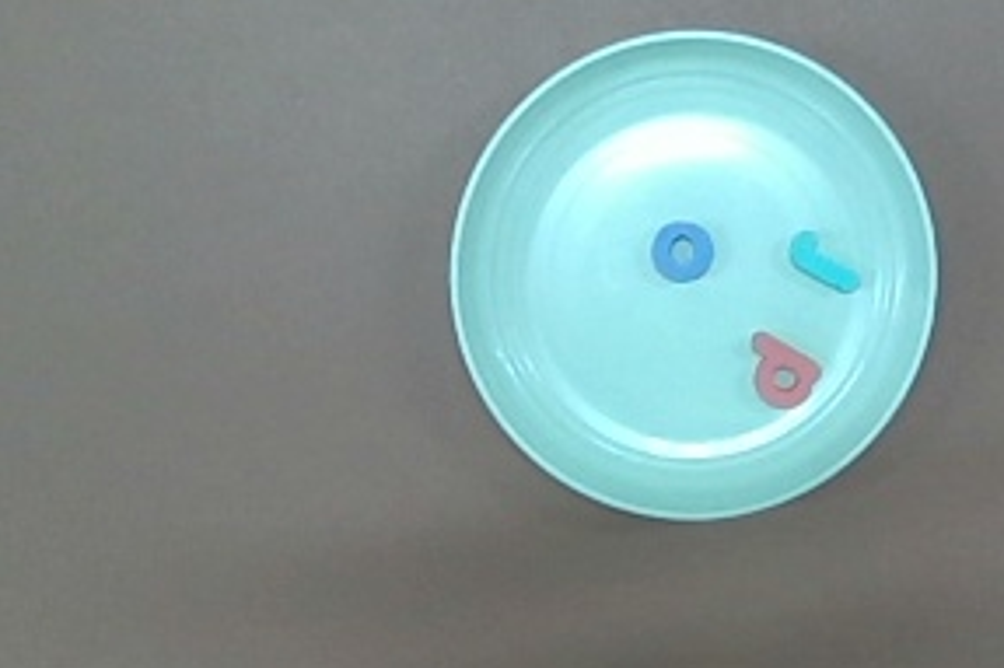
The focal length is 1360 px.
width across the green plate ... 19.7 cm
